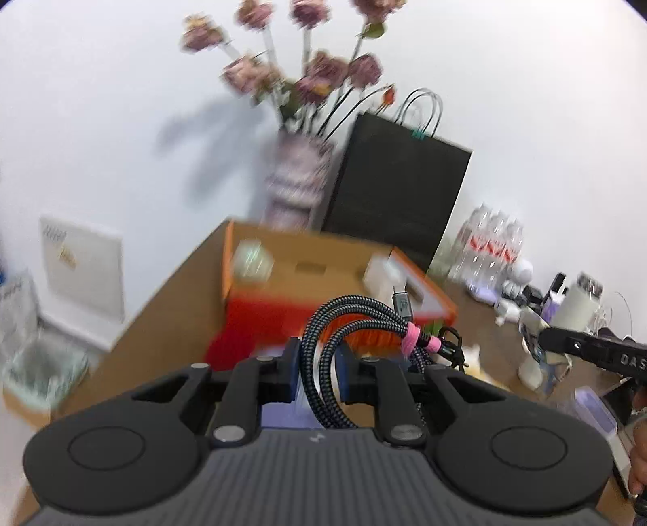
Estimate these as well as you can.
black paper bag pixel ... (400, 190)
